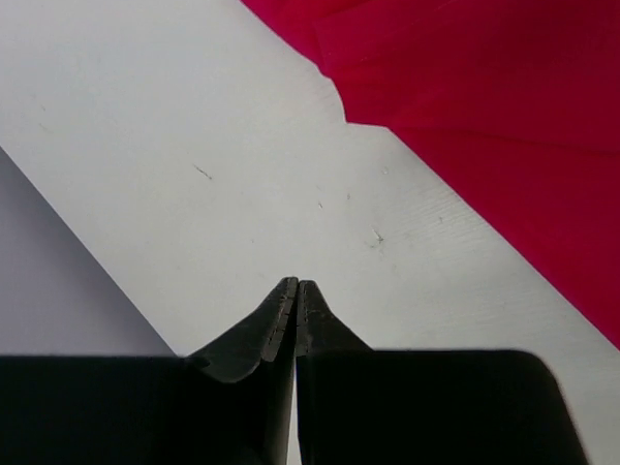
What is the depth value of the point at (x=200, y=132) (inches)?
10.7 in

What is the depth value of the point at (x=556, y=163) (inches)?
7.4 in

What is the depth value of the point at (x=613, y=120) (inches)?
6.7 in

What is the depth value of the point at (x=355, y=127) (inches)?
8.9 in

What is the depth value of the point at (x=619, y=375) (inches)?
9.4 in

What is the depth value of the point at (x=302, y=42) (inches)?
8.2 in

